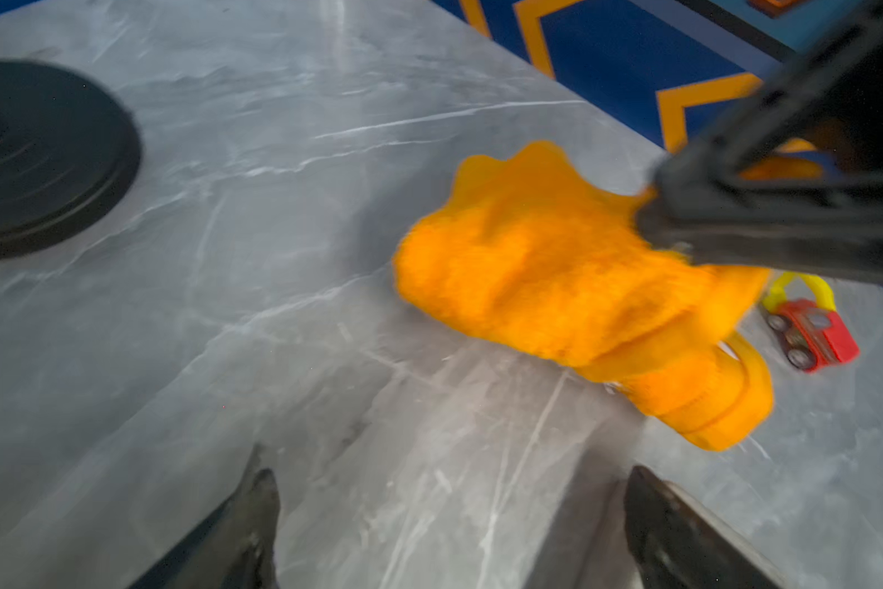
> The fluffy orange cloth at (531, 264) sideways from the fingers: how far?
3.1 cm to the right
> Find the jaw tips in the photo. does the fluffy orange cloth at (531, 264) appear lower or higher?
Higher
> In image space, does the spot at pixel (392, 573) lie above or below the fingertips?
Below
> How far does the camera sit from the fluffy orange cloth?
15.6 cm
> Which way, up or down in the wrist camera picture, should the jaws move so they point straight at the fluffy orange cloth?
Up
